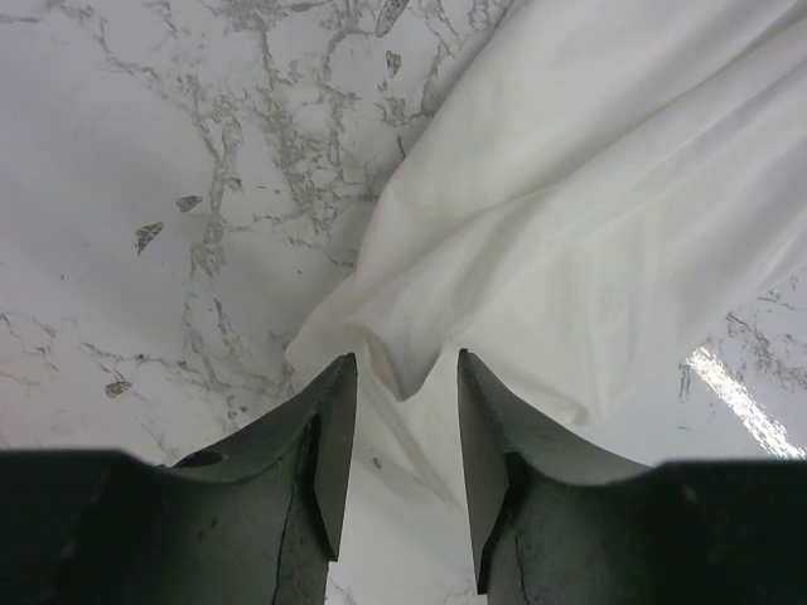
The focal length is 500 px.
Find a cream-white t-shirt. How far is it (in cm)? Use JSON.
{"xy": [568, 214], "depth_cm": 17.5}
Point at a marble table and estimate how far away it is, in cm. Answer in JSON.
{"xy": [139, 114], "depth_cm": 17.5}
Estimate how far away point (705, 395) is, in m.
0.23
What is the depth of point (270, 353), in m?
0.20
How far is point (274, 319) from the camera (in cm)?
19.7
